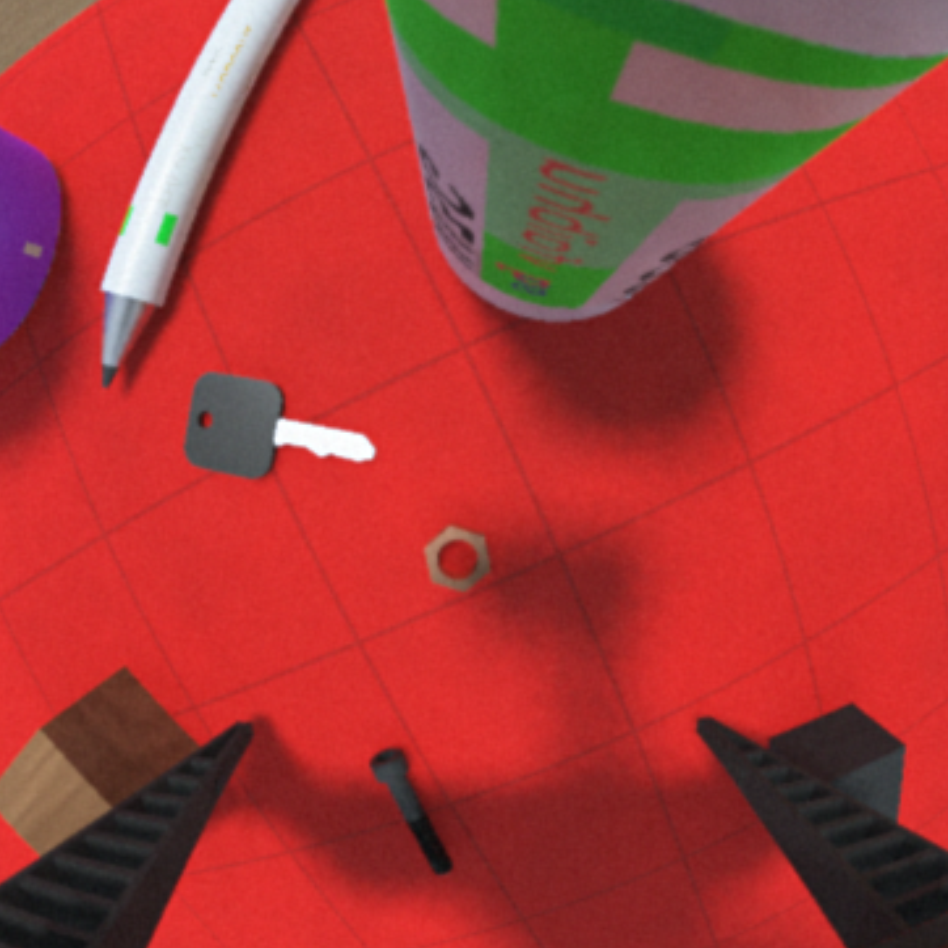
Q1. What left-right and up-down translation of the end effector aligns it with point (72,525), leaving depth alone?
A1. 10.7cm to the left, 4.8cm up

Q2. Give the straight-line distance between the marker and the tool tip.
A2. 15.5cm

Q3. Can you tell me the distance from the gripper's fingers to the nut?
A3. 4.0cm

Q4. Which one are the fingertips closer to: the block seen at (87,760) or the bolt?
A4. the bolt

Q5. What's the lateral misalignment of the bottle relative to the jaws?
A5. 0.5cm to the right

